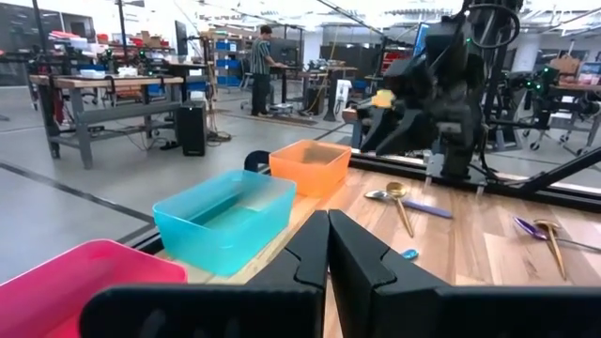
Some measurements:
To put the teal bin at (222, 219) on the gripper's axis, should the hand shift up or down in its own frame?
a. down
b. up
a. down
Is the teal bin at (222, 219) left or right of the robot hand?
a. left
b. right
a. left
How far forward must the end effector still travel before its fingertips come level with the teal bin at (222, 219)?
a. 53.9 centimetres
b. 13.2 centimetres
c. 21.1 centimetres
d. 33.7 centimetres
d. 33.7 centimetres
